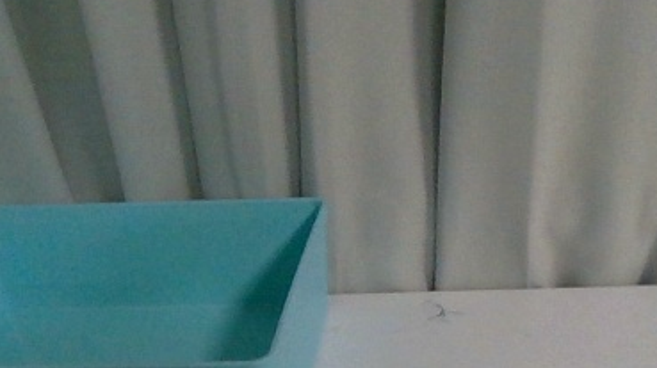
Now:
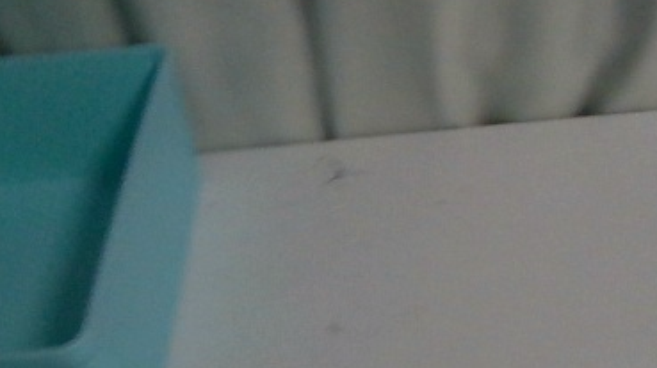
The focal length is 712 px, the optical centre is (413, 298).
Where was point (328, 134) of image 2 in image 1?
[432, 286]
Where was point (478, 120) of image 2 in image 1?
[556, 282]
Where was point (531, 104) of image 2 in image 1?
[600, 271]
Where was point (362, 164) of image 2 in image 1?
[460, 308]
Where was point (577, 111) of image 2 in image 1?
[638, 280]
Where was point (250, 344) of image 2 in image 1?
out of view
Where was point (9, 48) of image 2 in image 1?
[208, 195]
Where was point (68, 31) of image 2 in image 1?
[257, 183]
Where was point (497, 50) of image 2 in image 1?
[574, 225]
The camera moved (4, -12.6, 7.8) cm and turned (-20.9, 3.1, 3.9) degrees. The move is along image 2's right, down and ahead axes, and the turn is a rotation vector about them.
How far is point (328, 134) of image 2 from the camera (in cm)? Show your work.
Match in image 1: (432, 286)
Lens distortion: small
Corrected for the turn = (432, 286) rotated by (20.9, -3.1, -3.9) degrees = (383, 12)
Parallax in y = 12 - 134 = -122 px
Pixels from centre = 12 - 298 = -286 px
Depth = (focal length * move down - pixels from centre * move ahead) / parallax = (712 * (-12.6) - (-286) * 7.8) / (-122) = (-8971.2 - (-2230.8)) / (-122) = -6740.4 / (-122) = 55.2 cm
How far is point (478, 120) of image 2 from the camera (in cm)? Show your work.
Match in image 1: (556, 282)
Lens distortion: small
Corrected for the turn = (556, 282) rotated by (20.9, -3.1, -3.9) degrees = (515, 0)
Parallax in y = 0 - 120 = -120 px
Pixels from centre = 0 - 298 = -298 px
Depth = (focal length * move down - pixels from centre * move ahead) / parallax = (712 * (-12.6) - (-298) * 7.8) / (-120) = (-8971.2 - (-2324.4)) / (-120) = -6646.8 / (-120) = 55.4 cm
